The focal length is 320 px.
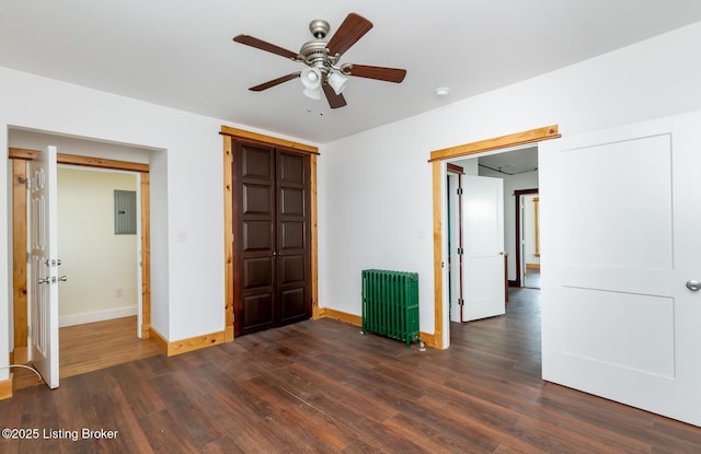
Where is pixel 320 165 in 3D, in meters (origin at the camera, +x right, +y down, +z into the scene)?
(-0.47, -0.95, 4.97)

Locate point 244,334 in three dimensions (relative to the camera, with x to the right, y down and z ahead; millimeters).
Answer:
(-1328, 1349, 4031)

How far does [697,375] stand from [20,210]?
5948mm

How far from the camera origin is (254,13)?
1.96 m

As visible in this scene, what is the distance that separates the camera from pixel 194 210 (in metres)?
3.65

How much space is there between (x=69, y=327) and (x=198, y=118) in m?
3.54

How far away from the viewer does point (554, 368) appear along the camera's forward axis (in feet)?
8.86

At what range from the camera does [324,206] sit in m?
5.01

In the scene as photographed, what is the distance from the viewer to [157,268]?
3801 mm

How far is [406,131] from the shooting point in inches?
152

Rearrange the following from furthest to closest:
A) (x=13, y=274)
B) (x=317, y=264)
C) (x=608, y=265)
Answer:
(x=317, y=264) → (x=13, y=274) → (x=608, y=265)

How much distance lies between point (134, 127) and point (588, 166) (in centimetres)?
415

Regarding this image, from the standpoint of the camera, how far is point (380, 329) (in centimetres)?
388

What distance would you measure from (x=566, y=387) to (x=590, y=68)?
2585 mm

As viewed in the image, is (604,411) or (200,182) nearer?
(604,411)

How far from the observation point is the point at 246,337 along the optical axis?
13.1 ft

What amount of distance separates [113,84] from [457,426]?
3.96 m

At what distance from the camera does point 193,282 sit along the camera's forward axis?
143 inches

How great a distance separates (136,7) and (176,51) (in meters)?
0.48

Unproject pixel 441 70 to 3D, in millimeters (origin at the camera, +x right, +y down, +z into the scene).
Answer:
(772, -1321, 2707)

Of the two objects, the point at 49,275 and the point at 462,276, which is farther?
the point at 462,276

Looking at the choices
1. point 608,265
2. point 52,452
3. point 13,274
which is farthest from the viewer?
point 13,274
